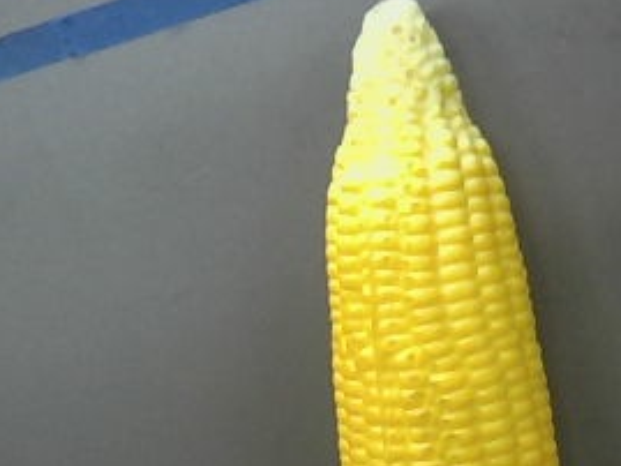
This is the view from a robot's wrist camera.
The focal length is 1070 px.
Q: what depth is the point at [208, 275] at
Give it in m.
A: 0.271 meters
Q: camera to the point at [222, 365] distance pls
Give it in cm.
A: 27.4 centimeters
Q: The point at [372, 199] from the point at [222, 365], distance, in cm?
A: 7.4 centimeters
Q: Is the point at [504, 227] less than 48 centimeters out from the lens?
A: Yes
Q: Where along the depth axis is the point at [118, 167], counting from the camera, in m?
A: 0.271 meters
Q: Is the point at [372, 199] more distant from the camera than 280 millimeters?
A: No
